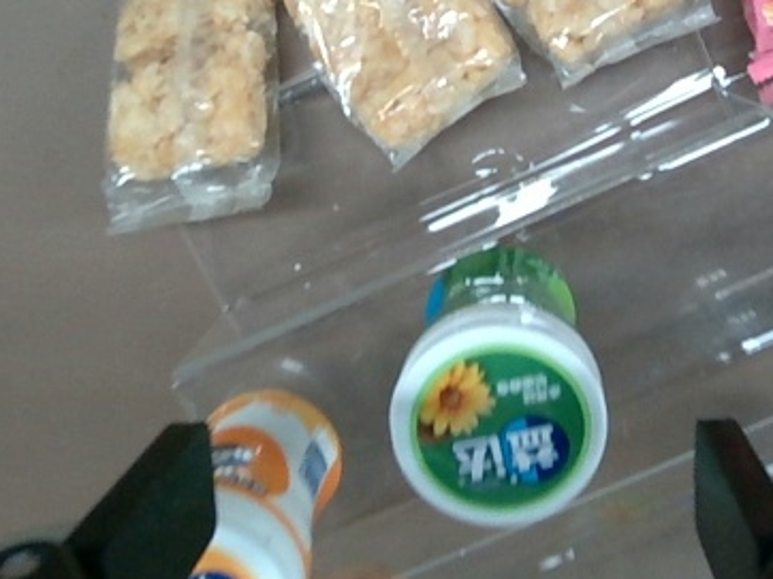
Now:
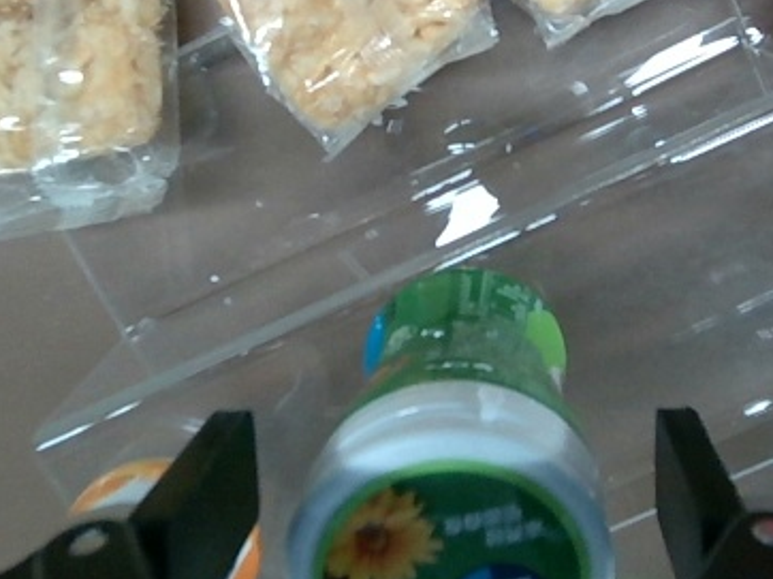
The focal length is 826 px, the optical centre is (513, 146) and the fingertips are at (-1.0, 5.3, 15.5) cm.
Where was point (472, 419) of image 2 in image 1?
[515, 322]
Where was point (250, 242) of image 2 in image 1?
[328, 238]
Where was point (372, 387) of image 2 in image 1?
[444, 311]
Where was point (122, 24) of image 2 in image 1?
[242, 66]
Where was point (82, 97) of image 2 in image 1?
[212, 120]
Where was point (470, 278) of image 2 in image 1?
[506, 253]
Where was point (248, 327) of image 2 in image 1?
[330, 297]
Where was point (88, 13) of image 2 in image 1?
[217, 58]
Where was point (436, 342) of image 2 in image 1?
[485, 285]
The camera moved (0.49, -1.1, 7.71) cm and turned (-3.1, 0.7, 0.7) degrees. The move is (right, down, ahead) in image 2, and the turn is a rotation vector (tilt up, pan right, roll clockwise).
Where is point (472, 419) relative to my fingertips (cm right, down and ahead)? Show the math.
Match in image 1: (515, 322)
Lens distortion: small
With the camera's turn undone = (515, 322) rotated by (3.1, -0.7, -0.7) degrees = (507, 276)
Disparity in y = 276 - 419 = -143 px
Pixels from centre = 276 - 146 = 130 px
Depth = (focal length * move down - pixels from centre * move ahead) / disparity = (826 * (-1.1) - 130 * 7.71) / (-143) = (-908.6 - 1002.3) / (-143) = -1910.9 / (-143) = 13.4 cm
Right of the camera = (x - centre x) * depth / focal length = (472 - 513) * 13.4 / 826 = -0.7 cm
Down from the camera = (y - centre y) * depth / focal length = (419 - 146) * 13.4 / 826 = 4.4 cm
Offset = (right, down, depth) - fingertips = (-0.7, 4.4, 13.4) - (-1.0, 5.3, 15.5) = (0.3, -0.9, -2.1) cm
Would the fingertips close on that exact spot? maybe
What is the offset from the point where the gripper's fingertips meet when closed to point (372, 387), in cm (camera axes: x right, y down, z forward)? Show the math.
Match in image 1: (444, 311)
Lens distortion: small
With the camera's turn undone = (444, 311) rotated by (3.1, -0.7, -0.7) degrees = (436, 266)
Disparity in y = 266 - 387 = -121 px
Pixels from centre = 266 - 146 = 120 px
Depth = (focal length * move down - pixels from centre * move ahead) / disparity = (826 * (-1.1) - 120 * 7.71) / (-121) = (-908.6 - 925.2) / (-121) = -1833.8 / (-121) = 15.2 cm
Right of the camera = (x - centre x) * depth / focal length = (372 - 513) * 15.2 / 826 = -2.6 cm
Down from the camera = (y - centre y) * depth / focal length = (387 - 146) * 15.2 / 826 = 4.4 cm
Offset = (right, down, depth) - fingertips = (-2.6, 4.4, 15.2) - (-1.0, 5.3, 15.5) = (-1.6, -0.9, -0.3) cm
Would the fingertips close on that exact spot? yes
